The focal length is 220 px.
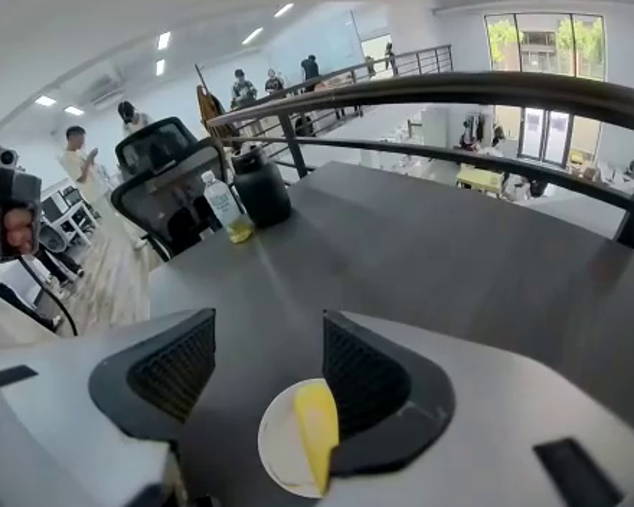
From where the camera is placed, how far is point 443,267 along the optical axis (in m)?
0.384

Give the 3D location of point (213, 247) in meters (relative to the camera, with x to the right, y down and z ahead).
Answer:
(-0.293, -0.012, 0.581)

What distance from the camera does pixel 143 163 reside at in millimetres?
554

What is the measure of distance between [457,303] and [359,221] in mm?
269

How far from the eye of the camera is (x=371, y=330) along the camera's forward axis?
0.083m

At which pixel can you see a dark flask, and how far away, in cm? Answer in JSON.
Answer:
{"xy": [262, 190], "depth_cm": 51.2}

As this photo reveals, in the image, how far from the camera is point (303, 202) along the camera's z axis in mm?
633

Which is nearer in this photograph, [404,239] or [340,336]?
[340,336]

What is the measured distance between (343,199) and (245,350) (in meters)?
0.438

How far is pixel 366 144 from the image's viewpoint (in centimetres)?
74.2

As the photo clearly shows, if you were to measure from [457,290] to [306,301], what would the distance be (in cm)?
25.4

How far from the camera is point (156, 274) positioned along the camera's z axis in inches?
21.35

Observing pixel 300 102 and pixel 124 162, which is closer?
pixel 124 162

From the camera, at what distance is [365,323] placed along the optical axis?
0.089 m

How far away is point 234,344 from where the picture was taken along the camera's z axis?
36.2cm

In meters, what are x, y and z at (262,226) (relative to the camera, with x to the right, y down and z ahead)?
(-0.149, -0.072, 0.591)

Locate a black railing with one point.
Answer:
(481,95)

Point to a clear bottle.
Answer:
[225,208]

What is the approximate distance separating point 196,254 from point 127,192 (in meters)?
0.391

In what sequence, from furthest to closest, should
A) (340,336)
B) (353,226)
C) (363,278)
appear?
(353,226)
(363,278)
(340,336)

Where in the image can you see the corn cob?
(316, 429)
